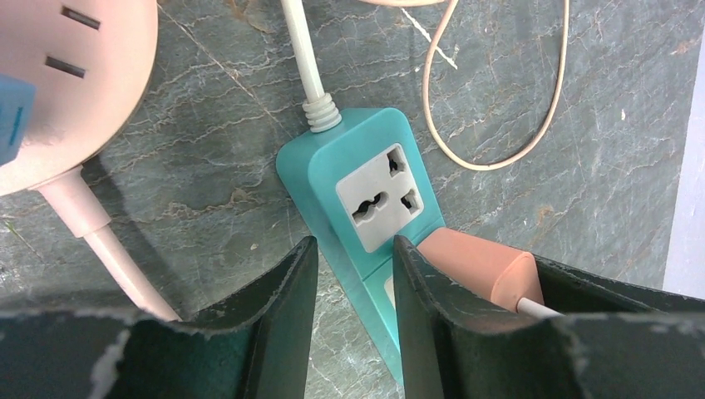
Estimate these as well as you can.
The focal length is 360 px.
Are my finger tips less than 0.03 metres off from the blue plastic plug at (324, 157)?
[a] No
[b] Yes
[a] No

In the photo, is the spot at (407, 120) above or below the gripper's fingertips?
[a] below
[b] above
[b] above

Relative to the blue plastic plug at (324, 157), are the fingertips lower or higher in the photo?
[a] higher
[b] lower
[b] lower

